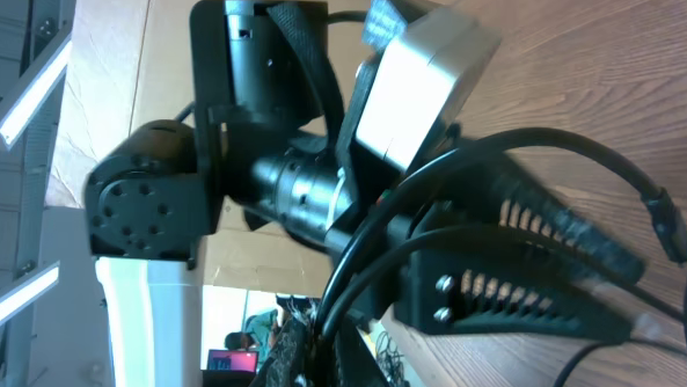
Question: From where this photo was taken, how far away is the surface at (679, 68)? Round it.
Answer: about 15 in

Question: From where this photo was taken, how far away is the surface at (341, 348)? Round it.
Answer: about 3 in

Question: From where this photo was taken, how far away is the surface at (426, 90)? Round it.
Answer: about 5 in

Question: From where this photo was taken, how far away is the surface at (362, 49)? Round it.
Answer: about 36 in

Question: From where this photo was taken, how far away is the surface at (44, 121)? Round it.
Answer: about 116 in

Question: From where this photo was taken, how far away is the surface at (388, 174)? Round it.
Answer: about 6 in

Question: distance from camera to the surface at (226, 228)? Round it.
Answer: about 36 in

